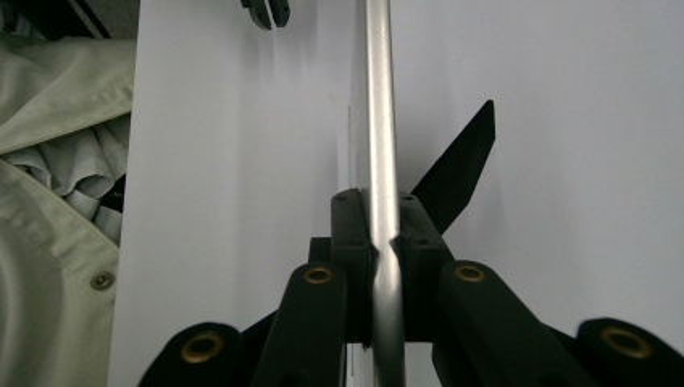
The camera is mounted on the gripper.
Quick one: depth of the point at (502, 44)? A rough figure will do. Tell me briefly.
It's roughly 29 cm from the lens.

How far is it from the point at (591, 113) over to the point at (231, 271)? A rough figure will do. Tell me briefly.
31 cm or so.

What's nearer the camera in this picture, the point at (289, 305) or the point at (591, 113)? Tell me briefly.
The point at (289, 305) is nearer.

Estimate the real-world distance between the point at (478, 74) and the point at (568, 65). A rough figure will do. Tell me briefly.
Estimated: 8 cm.

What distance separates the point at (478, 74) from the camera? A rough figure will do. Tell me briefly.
Estimated at 29 cm.

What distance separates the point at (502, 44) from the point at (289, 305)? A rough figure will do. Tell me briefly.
About 31 cm.

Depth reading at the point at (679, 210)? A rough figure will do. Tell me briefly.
26 cm or so.

